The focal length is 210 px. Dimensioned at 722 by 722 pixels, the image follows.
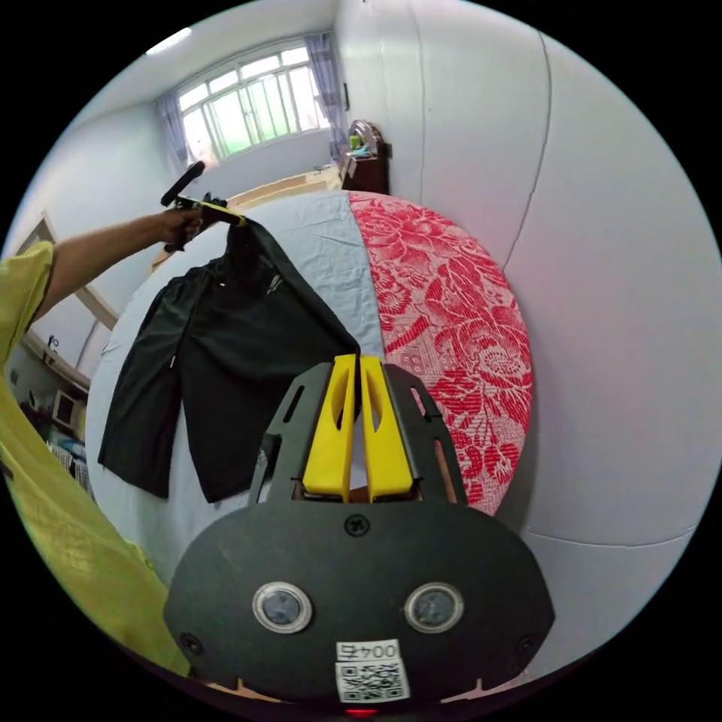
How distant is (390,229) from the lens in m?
0.61

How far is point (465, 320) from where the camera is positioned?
418mm

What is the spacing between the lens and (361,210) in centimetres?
71.1

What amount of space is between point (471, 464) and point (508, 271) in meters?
0.52

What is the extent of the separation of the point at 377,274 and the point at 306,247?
10.64 inches

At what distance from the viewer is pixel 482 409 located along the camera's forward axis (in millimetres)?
329

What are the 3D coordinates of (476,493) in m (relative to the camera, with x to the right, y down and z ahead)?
(0.177, 0.198, 0.264)

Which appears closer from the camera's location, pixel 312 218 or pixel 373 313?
pixel 373 313

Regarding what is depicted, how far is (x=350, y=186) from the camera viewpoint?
4.242 feet

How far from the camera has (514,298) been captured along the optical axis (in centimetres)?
44.4

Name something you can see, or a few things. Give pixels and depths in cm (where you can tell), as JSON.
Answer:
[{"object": "shorts", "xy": [226, 353]}, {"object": "window", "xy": [256, 106]}, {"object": "red floral blanket", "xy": [443, 300], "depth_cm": 44.9}]

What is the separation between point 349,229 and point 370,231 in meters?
0.08

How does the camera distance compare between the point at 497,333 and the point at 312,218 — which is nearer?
the point at 497,333

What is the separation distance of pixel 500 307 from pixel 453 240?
30.4cm

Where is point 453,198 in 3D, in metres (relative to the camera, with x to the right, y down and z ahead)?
(0.343, -0.638, 0.602)

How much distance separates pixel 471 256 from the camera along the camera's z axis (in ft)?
1.74

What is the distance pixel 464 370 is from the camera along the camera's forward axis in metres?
0.37

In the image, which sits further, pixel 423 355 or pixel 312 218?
pixel 312 218
